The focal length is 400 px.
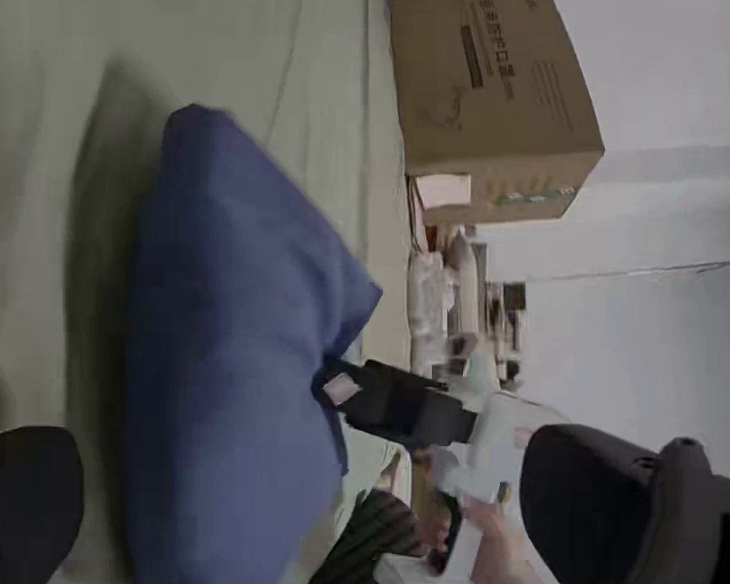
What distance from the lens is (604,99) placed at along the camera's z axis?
60.33 inches

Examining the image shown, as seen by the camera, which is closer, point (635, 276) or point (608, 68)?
point (608, 68)

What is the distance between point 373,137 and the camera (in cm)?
54.4

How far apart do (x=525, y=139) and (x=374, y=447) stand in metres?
0.754

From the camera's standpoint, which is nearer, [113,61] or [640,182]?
[113,61]

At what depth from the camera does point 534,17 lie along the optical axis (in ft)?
2.906

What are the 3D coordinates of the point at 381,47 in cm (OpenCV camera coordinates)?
(4.8, -49.1, 71.9)

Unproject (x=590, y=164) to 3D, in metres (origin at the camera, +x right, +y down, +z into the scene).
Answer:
(0.572, -0.295, 0.884)

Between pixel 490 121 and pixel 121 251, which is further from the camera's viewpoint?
pixel 490 121

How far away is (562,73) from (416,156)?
453 millimetres

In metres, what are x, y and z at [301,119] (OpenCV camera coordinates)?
(-0.046, -0.130, 0.282)

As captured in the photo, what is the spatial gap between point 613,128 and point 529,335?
6.728 feet

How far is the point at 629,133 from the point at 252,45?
232.8 cm

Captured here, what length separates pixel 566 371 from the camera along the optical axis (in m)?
3.358

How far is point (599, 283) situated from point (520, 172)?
301.4cm

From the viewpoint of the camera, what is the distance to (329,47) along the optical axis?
36.2 centimetres

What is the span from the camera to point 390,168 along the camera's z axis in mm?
688

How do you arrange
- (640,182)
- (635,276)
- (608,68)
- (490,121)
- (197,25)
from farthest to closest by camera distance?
(635,276), (640,182), (608,68), (490,121), (197,25)

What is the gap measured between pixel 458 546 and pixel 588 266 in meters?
3.492

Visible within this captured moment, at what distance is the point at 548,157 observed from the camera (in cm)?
85.7

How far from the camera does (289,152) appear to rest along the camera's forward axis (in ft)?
0.855

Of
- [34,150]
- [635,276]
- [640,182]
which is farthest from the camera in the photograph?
[635,276]

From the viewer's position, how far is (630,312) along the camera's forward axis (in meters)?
3.294
